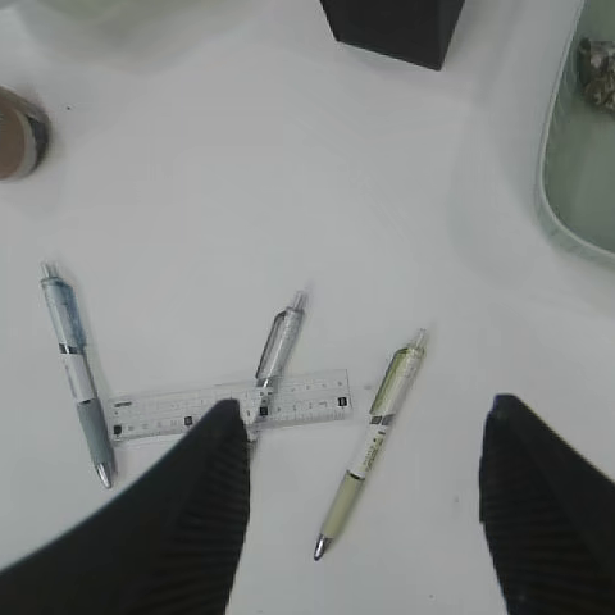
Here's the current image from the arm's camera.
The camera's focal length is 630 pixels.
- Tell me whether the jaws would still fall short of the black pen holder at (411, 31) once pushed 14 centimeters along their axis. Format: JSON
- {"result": true}
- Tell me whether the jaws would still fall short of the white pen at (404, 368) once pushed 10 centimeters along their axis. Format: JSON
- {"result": true}
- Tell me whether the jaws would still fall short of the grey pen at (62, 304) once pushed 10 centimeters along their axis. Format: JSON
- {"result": true}
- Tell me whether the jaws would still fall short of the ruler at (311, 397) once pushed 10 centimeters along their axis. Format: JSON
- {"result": true}
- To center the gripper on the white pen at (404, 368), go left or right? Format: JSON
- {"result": "right"}
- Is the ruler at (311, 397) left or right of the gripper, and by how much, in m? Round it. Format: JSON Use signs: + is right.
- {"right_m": -0.03}
